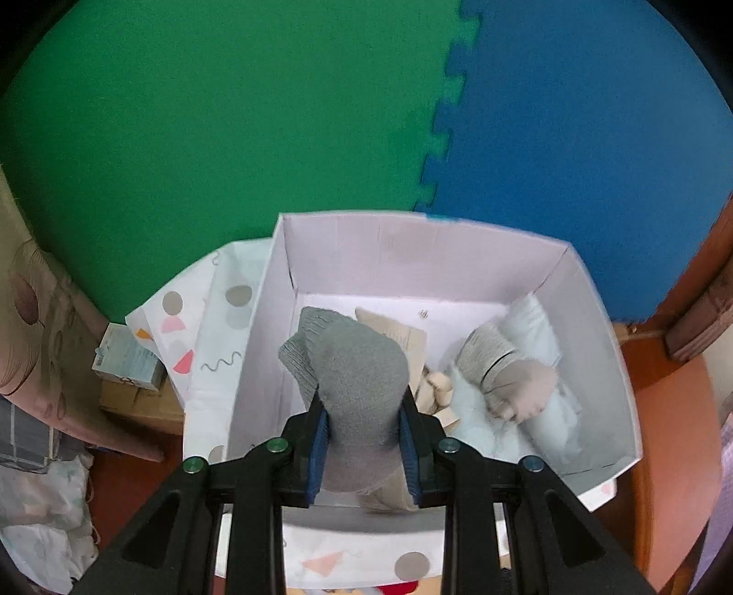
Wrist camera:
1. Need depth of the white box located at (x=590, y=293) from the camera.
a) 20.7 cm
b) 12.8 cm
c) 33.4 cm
a)
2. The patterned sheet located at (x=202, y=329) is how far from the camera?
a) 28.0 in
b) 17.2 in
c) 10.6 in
c)
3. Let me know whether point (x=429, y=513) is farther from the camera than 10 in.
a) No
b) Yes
a)
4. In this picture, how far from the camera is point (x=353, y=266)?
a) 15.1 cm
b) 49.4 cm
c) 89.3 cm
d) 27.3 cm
d)
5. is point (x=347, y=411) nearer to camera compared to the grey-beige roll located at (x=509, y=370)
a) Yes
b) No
a)
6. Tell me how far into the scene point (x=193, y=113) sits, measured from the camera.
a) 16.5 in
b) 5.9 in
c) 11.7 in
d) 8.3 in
d)
